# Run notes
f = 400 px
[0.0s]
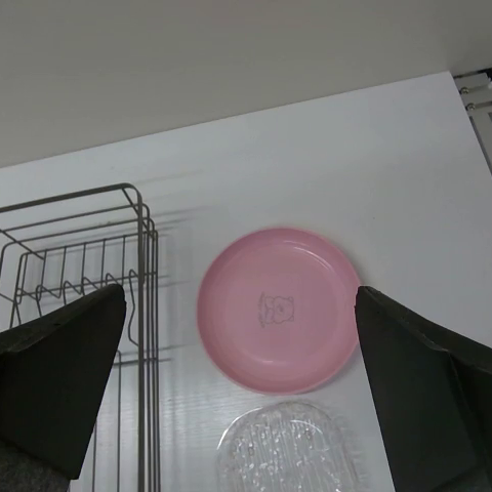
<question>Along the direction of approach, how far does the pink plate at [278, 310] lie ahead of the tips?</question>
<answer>Along the gripper's pointing direction, the pink plate at [278, 310] lies ahead of the fingertips by 17.2 cm.</answer>
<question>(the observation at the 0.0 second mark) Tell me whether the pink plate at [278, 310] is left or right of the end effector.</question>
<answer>Measured against the claw, the pink plate at [278, 310] lies right.</answer>
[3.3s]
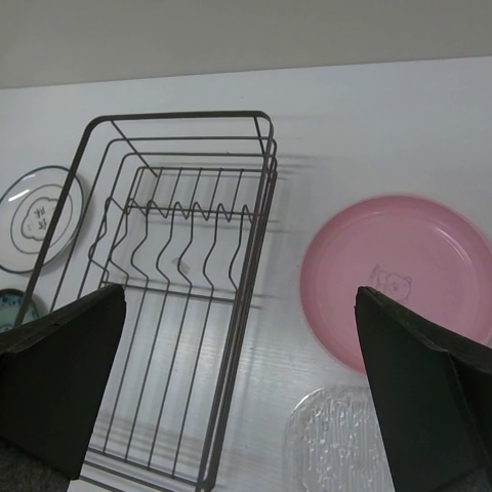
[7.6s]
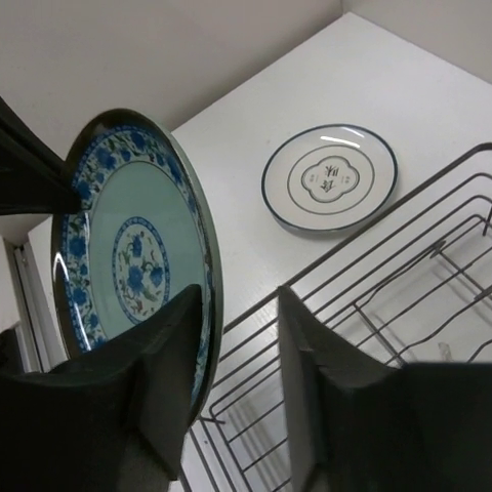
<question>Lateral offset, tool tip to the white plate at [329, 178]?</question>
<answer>Relative to the jaws, the side-to-side position of the white plate at [329, 178] is 10.6 cm to the right.</answer>
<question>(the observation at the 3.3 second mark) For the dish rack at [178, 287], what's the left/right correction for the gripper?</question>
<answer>The TCP must translate sideways to align with the dish rack at [178, 287], by 9.1 cm to the left.</answer>
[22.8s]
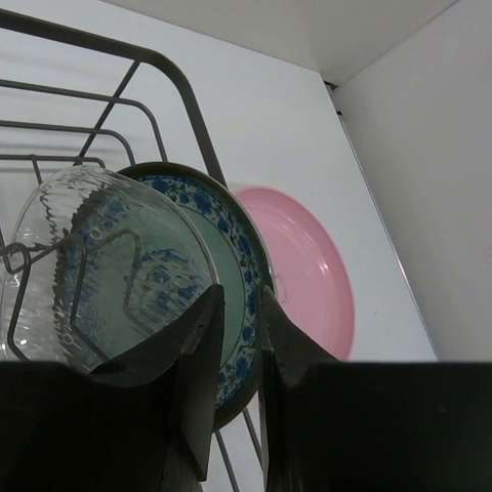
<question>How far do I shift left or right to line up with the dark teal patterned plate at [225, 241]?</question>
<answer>The side offset from the fingertips to the dark teal patterned plate at [225, 241] works out to 1.0 cm to the left.</answer>
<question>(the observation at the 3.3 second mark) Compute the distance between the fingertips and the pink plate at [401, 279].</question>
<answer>The straight-line distance between the gripper tips and the pink plate at [401, 279] is 32.6 cm.</answer>
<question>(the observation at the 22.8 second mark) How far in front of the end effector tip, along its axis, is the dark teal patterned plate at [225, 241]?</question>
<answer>Only counting the approach direction, the dark teal patterned plate at [225, 241] is forward of the fingertip plane by 5.5 cm.</answer>
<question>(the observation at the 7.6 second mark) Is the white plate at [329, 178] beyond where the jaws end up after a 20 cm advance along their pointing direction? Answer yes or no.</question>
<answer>Yes</answer>
